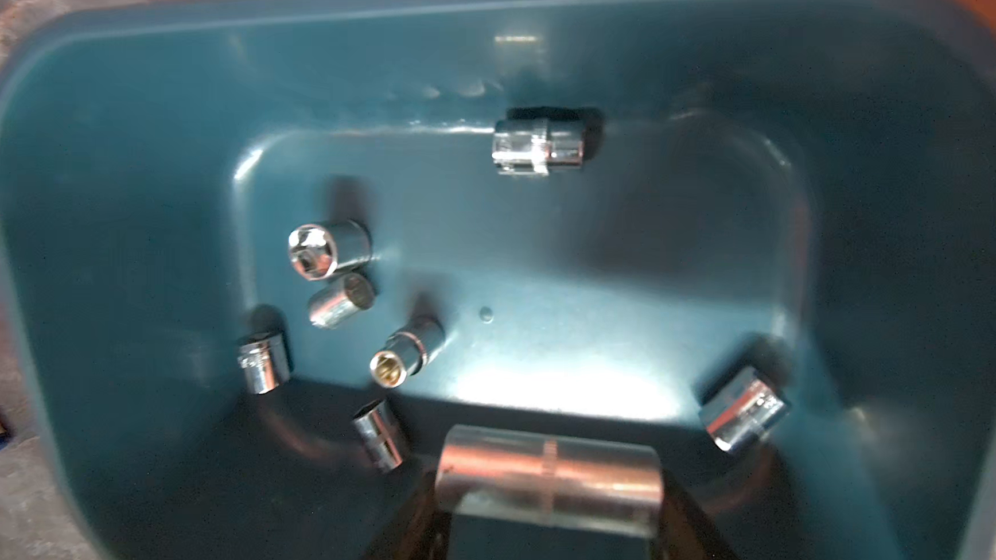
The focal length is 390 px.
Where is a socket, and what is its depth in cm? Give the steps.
Pixel: (547, 475)
Edges: (437, 466), (663, 496)
Size in the image = √((663 - 437)² + (496 - 466)²) = 228 px
Actual size ≈ 4.8 cm
Distance = focal length × actual size / size in the image = 390 × 4.8 / 228 = 8.2 cm
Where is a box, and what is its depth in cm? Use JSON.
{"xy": [118, 144], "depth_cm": 12.0}
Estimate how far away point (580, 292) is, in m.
0.143
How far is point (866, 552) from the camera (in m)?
0.098
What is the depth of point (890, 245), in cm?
9.3
